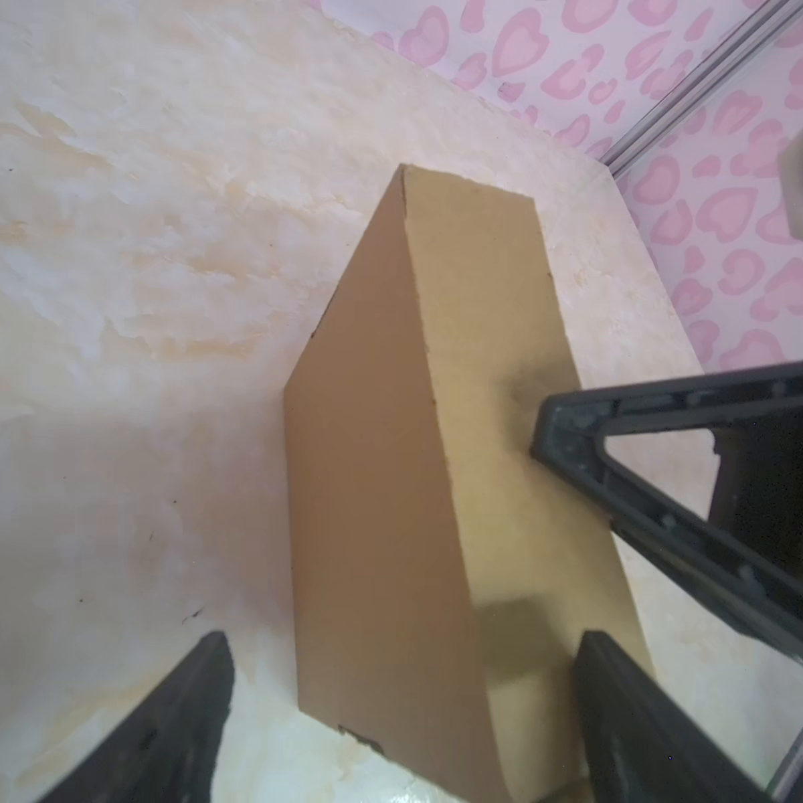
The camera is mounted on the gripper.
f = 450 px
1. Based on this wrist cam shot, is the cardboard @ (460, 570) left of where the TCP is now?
no
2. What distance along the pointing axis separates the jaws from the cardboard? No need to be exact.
1 cm
